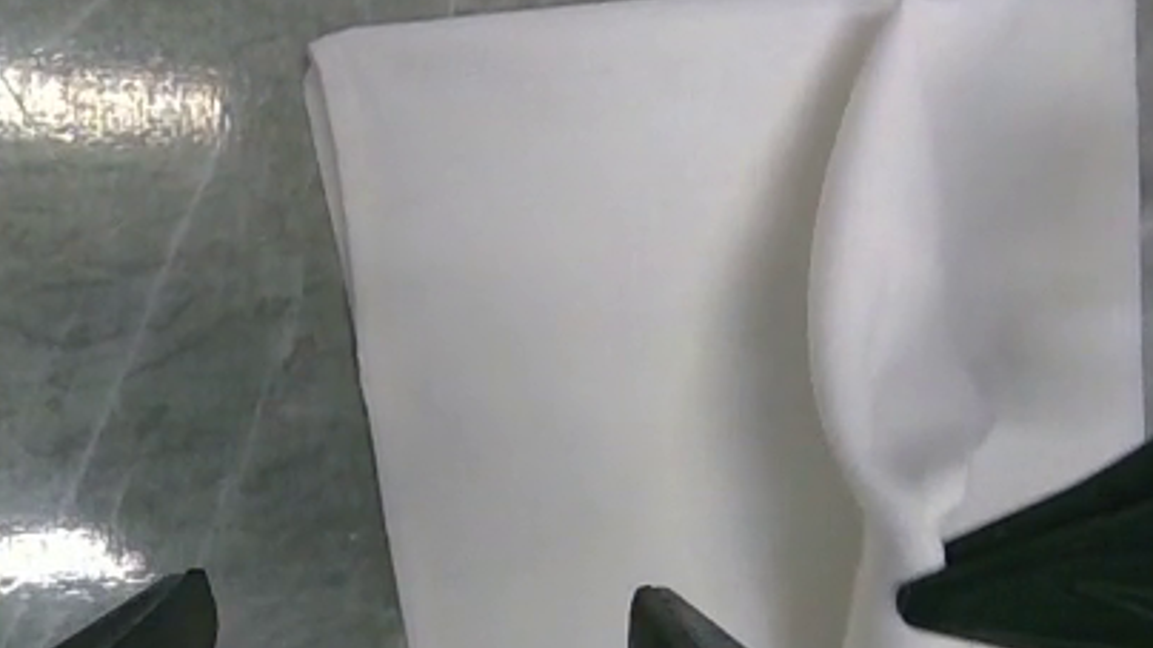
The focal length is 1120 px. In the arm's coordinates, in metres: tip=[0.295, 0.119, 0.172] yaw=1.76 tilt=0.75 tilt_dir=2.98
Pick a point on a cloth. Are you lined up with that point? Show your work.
Cloth: pixel (740, 289)
Going straight down, the gripper lands at: (263, 436)
Gap right in the picture ≈ 0.143 m
Gap up in the picture ≈ 0.040 m
Picture right, in the arm's axes = (cos(yaw), sin(yaw)) = (cos(1.76), sin(1.76)) = (-0.188, 0.982)
Picture up, in the arm's axes = (-sin(yaw), cos(yaw)) = (-0.982, -0.188)
Move = gap right × picture right + gap up × picture up = 0.143 × (-0.188, 0.982) + 0.040 × (-0.982, -0.188) = (-0.066, 0.133) m
Target = tip + move = (0.295, 0.119) + (-0.066, 0.133) = (0.229, 0.252) m
Length of the move = √((-0.066)² + 0.133²) = 0.148 m
Lined up (within 0.02 m)? 0.148 ≥ 0.02, so no
